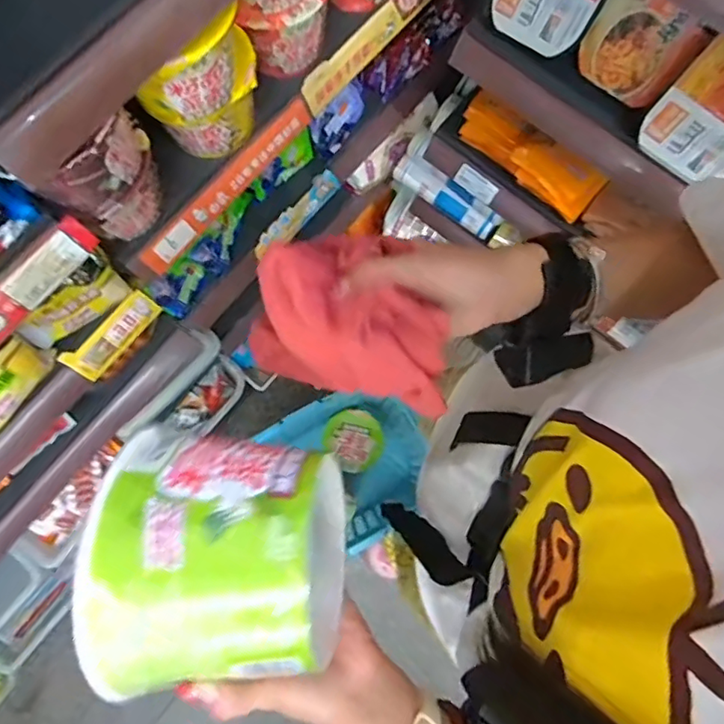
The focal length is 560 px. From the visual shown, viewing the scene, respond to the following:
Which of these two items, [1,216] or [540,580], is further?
[1,216]

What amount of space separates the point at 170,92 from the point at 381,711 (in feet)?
1.82

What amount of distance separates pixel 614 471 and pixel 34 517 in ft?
3.54

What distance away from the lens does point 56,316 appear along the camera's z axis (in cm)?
68.8

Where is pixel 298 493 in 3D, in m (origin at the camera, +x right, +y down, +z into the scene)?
(-0.033, 0.067, 0.298)

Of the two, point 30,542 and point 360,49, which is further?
point 30,542

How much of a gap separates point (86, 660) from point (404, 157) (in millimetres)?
1087

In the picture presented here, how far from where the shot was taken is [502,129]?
917mm

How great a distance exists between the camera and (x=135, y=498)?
0.983 feet

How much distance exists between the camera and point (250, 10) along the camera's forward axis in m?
0.61

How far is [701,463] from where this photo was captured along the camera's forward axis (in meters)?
0.25

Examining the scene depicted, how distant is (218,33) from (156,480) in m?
0.43

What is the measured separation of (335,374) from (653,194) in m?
0.64

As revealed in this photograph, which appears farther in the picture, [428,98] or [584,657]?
[428,98]

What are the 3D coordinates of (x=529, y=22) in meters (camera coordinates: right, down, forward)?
(0.218, -0.443, 0.697)

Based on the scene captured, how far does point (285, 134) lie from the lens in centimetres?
76.0

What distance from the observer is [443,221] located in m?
1.24

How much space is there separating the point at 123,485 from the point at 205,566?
6.3cm

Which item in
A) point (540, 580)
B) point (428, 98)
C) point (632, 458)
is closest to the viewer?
point (632, 458)

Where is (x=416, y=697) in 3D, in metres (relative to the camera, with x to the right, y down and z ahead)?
(0.035, 0.216, 0.385)

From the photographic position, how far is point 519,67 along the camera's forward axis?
738 millimetres

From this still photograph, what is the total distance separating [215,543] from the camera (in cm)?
28.7

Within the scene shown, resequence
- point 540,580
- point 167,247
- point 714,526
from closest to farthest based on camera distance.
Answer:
point 714,526 → point 540,580 → point 167,247
